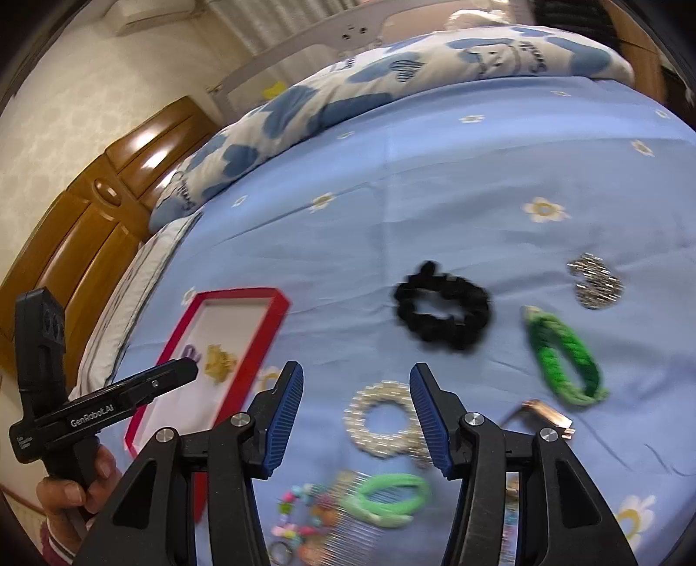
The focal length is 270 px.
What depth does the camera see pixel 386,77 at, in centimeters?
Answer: I'd estimate 54.7 cm.
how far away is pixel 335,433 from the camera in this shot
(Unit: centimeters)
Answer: About 19.1 cm from the camera.
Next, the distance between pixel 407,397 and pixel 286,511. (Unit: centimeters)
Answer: Roughly 13.5 cm.
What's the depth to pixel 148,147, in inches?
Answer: Around 35.6 in.
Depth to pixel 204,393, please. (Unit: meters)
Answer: That's 0.282 m.
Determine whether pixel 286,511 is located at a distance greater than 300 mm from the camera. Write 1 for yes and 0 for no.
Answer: 0
